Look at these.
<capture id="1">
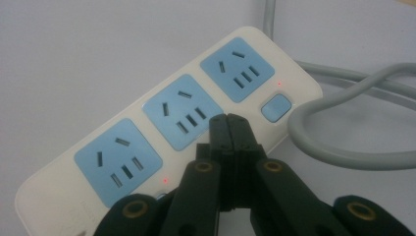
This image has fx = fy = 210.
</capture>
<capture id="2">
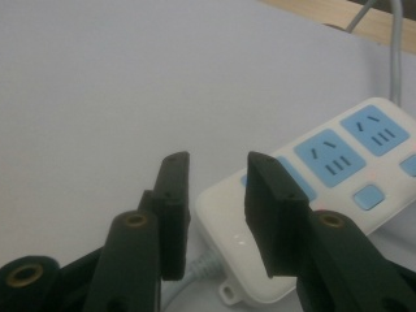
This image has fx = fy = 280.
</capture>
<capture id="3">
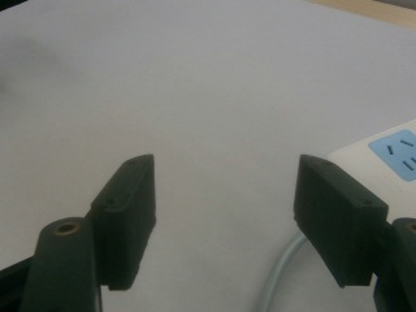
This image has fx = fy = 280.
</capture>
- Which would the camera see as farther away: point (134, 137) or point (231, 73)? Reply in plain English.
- Measured from the camera, the farther of point (134, 137) and point (231, 73) is point (231, 73).
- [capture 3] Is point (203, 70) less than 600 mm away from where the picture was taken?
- yep
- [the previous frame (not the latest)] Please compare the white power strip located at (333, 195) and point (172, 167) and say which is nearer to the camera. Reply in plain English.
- The white power strip located at (333, 195) and point (172, 167) differ in depth, and the closer of them is point (172, 167).
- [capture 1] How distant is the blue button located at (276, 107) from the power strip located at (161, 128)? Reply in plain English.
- The actual distance between the power strip located at (161, 128) and the blue button located at (276, 107) is close to 64 mm.
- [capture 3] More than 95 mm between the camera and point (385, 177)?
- yep
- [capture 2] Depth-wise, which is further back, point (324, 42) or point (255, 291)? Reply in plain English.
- Looking at point (324, 42) and point (255, 291), the one further back is point (324, 42).
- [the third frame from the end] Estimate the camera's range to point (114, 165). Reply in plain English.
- Point (114, 165) appears at a camera distance of 106 mm.
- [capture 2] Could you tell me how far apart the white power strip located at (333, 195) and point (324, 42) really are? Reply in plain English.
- The vector from the white power strip located at (333, 195) to point (324, 42) has a length of 189 mm.
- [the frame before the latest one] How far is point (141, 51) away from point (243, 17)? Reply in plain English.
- The distance separating point (141, 51) and point (243, 17) is roughly 120 mm.
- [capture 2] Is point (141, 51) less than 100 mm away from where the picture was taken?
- nope
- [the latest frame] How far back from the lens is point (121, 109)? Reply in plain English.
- The range from the camera to point (121, 109) is 272 mm.
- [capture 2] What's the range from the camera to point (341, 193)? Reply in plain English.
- Looking through the camera, point (341, 193) is about 171 mm away.
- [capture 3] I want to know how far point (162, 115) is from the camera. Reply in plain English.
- Point (162, 115) appears at a camera distance of 264 mm.
